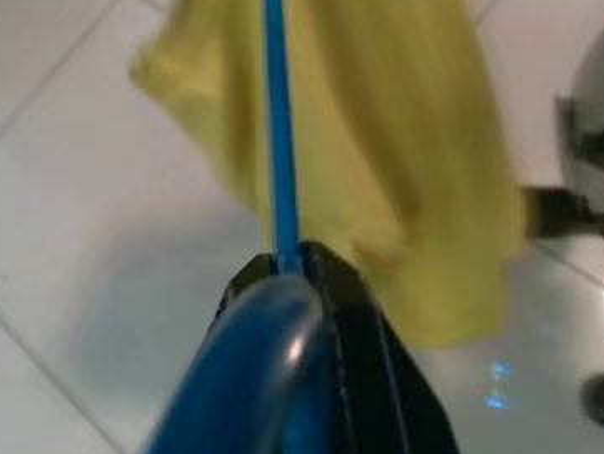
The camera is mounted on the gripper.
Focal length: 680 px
The surface at column 356, row 444 sits 7.2 centimetres from the camera.
The range from the camera to the surface at column 40, row 383 is 90.7 centimetres.
Along the camera's viewing axis, the surface at column 427, row 443 is 7.5 centimetres out.
Between the surface at column 579, row 373 and the surface at column 342, row 361, the lens is nearest to the surface at column 342, row 361.
